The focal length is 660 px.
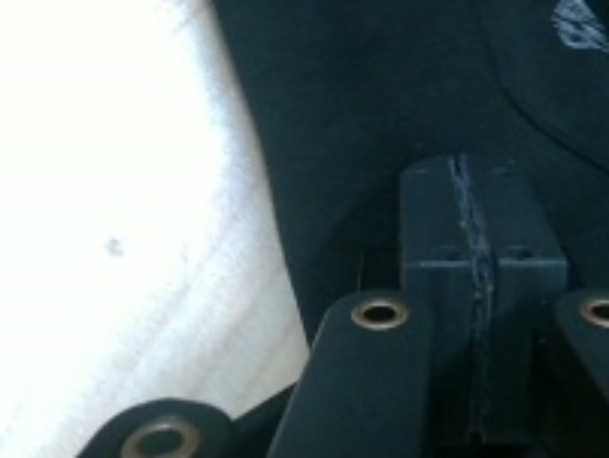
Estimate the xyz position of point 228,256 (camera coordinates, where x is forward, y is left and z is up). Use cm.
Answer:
(11.8, 1.3, -0.5)

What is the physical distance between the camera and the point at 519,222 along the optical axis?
8.6cm

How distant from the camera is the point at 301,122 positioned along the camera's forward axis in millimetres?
113

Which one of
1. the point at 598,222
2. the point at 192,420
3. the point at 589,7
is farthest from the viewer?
the point at 589,7

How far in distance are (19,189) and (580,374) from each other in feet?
0.32

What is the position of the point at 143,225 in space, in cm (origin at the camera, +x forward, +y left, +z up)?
(12.0, 2.7, 0.1)

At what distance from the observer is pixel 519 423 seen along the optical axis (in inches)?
3.27

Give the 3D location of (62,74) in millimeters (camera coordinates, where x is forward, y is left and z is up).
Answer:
(129, 44, 29)

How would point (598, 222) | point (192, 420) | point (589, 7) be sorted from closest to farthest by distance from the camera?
point (192, 420)
point (598, 222)
point (589, 7)

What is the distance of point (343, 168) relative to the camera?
11.0 cm

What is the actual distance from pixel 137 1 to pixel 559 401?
0.357 ft

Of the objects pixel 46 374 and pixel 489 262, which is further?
pixel 46 374

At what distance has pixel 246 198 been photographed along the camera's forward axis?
12.0 cm

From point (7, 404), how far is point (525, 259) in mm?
82

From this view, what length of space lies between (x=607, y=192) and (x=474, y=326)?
47 millimetres

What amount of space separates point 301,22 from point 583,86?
54 mm

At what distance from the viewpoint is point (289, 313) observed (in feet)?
0.37

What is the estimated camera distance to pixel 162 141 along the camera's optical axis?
0.12m

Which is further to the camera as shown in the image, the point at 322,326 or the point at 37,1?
the point at 37,1

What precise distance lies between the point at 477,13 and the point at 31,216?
89mm

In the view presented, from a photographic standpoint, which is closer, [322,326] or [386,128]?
[322,326]

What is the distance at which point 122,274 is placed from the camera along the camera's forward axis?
0.12 meters

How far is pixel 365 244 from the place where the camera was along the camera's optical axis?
0.10m
